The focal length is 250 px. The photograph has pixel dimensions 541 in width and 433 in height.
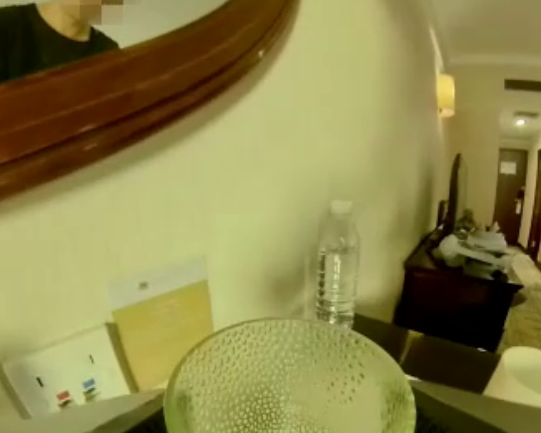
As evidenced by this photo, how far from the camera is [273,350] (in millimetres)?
104

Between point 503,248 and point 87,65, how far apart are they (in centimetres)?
143.7

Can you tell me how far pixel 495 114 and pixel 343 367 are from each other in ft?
15.39

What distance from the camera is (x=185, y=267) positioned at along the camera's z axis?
0.24 m

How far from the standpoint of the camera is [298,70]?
0.35 metres

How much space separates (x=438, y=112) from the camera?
1.78 meters

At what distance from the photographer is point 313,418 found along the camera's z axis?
3.80 inches

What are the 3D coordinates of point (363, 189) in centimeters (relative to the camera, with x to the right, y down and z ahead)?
(21.2, -6.7, 56.1)

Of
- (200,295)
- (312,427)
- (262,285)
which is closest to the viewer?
(312,427)

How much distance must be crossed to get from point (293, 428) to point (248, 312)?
21.4 centimetres

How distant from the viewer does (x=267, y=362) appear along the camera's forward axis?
0.10 m

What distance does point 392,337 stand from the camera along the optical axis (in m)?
0.37

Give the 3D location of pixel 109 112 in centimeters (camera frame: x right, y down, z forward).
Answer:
(-11.0, -7.5, 15.7)

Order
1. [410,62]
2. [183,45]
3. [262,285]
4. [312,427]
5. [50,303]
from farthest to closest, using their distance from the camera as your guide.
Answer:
[410,62] → [262,285] → [183,45] → [50,303] → [312,427]

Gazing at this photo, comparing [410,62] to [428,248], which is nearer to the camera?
[410,62]

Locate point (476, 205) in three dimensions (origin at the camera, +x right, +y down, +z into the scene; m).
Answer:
(3.220, -0.294, 3.308)

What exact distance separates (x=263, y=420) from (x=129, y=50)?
0.847 ft

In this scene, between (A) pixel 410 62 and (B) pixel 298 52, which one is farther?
(A) pixel 410 62

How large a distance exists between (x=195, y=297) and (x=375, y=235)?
54.7 centimetres

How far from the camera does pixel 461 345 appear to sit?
0.32 meters

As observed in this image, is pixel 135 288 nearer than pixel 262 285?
Yes

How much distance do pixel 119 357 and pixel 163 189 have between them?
156mm

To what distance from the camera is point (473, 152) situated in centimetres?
322.6
